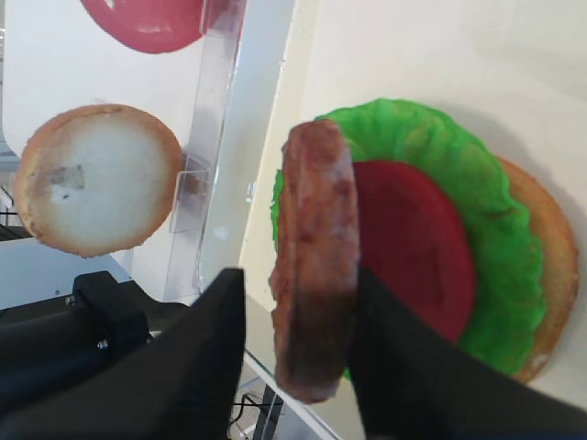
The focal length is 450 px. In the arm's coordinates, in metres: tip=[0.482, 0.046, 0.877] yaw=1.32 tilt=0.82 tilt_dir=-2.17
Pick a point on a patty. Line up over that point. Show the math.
Patty: at (315, 267)
Where the gripper would land: (398, 263)
Gap right in the image ≈ 0.011 m (measured parallel to the ground, though from here the point appears left of the landing spot)
Gap up in the image ≈ 0.011 m
Image right, in the arm's axes = (cos(yaw), sin(yaw)) = (cos(1.32), sin(1.32)) = (0.248, 0.969)
Image up, in the arm's axes = (-sin(yaw), cos(yaw)) = (-0.969, 0.248)
Move = gap right × image right + gap up × image up = 0.011 × (0.248, 0.969) + 0.011 × (-0.969, 0.248) = (-0.008, 0.013) m
Target = tip + move = (0.482, 0.046) + (-0.008, 0.013) = (0.474, 0.059) m
Distance to move = √((-0.008)² + 0.013²) = 0.015 m
Lined up before the move (within 0.02 m)? 0.015 < 0.02, so yes
